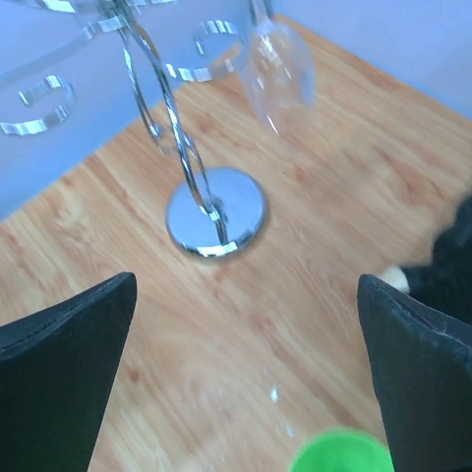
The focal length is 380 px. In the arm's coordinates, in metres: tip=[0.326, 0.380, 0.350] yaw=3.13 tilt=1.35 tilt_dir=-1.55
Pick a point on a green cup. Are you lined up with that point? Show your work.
Green cup: pixel (341, 449)
Where the gripper would land if it went straight down: (291, 382)
Error right in the picture ≈ 0.044 m
Error up in the picture ≈ -0.063 m
Picture right, in the arm's axes = (cos(yaw), sin(yaw)) = (cos(3.13), sin(3.13)) = (-1.000, 0.012)
Picture up, in the arm's axes = (-sin(yaw), cos(yaw)) = (-0.012, -1.000)
Move = error right · picture right + error up · picture up = 0.044 · (-1.000, 0.012) + (-0.063) · (-0.012, -1.000) = (-0.043, 0.064) m
Target = tip + move = (0.326, 0.380) + (-0.043, 0.064) = (0.283, 0.444) m
Distance to move = √((-0.043)² + 0.064²) = 0.077 m
Lined up (within 0.02 m)? 0.077 ≥ 0.02, so no
